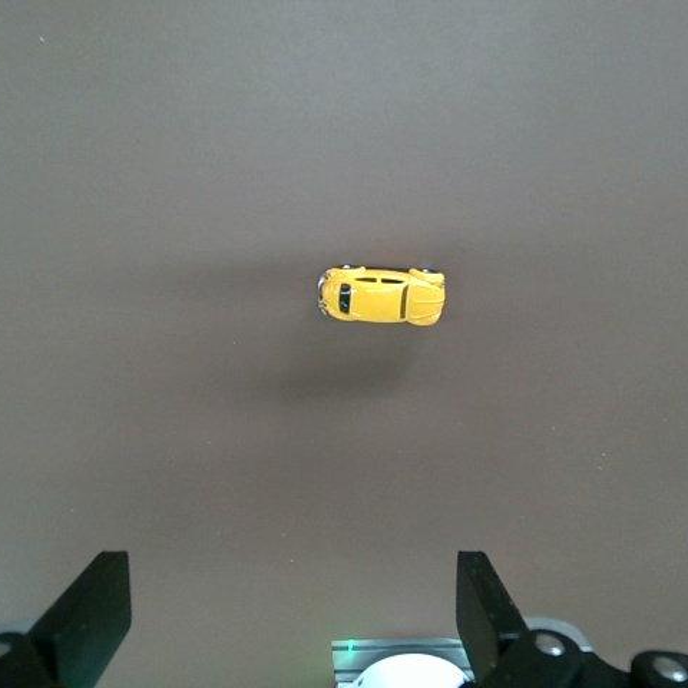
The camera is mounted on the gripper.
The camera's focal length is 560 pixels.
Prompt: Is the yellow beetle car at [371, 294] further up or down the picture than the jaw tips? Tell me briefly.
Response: The yellow beetle car at [371, 294] is further up in the picture.

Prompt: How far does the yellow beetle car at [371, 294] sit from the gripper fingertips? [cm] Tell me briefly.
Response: The gap from the gripper tips to the yellow beetle car at [371, 294] is around 32.3cm.

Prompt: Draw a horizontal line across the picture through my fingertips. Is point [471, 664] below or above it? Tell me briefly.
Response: In the picture, point [471, 664] is below the fingertips.

